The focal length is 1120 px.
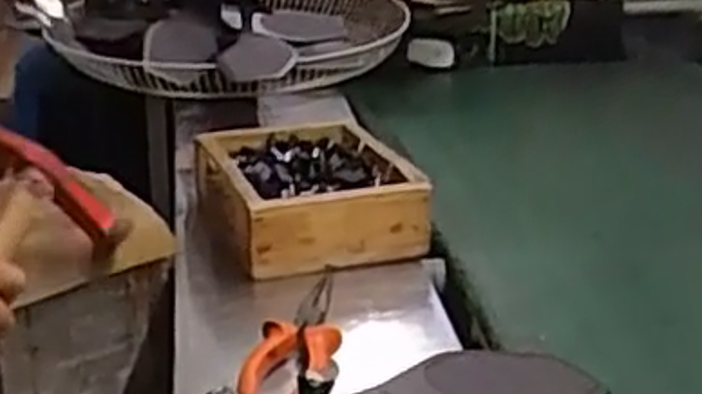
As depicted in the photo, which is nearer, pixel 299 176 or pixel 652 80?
pixel 299 176

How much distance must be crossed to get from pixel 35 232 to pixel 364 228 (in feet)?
0.819

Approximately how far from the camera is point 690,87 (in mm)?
1466

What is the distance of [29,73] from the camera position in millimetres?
1656

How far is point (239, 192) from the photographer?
2.790ft

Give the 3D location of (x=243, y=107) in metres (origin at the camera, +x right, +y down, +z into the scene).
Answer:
(-0.118, -0.098, 1.223)

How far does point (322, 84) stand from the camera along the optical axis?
1.296m

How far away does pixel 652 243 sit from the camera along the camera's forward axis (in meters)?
0.984

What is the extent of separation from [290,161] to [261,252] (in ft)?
0.421

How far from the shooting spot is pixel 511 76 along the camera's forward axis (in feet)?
5.396

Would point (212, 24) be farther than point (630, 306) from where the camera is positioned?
Yes

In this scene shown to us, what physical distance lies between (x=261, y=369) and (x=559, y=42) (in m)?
1.122

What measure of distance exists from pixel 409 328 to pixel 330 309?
63 millimetres

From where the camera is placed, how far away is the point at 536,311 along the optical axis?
85.2 centimetres

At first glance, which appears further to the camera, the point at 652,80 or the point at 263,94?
the point at 652,80

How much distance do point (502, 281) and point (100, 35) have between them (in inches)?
25.98

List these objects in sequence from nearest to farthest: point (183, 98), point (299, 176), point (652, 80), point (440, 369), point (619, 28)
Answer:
point (440, 369) < point (299, 176) < point (183, 98) < point (652, 80) < point (619, 28)

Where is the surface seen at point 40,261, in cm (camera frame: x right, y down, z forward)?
(-23.2, 4.8, 83.3)

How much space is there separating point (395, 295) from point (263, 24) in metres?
0.614

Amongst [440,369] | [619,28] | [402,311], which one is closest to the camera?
[440,369]

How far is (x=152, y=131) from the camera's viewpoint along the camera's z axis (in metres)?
1.294

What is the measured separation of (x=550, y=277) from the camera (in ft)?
2.976

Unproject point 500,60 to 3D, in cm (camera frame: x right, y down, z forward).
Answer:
(22.7, -20.8, 171.5)
